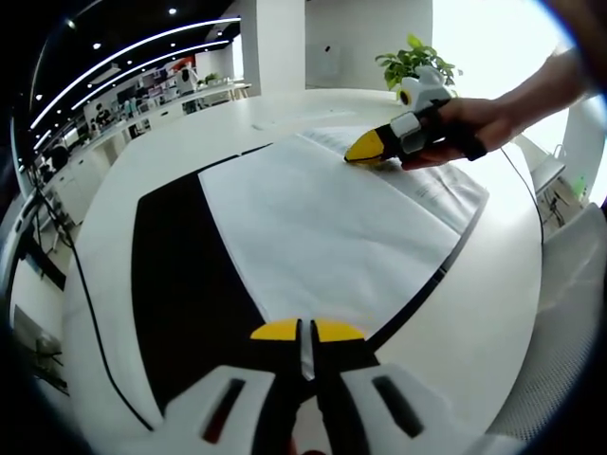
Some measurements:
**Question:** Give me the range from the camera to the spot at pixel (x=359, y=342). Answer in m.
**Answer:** 0.079 m

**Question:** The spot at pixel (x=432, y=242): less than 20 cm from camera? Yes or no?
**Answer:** yes

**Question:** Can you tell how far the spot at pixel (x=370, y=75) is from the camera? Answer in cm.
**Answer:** 208.9 cm

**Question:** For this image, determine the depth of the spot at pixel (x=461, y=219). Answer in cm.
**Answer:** 17.8 cm

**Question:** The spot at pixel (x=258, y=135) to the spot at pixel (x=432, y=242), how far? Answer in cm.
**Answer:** 36.3 cm

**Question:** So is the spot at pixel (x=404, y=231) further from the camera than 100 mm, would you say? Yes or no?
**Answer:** yes

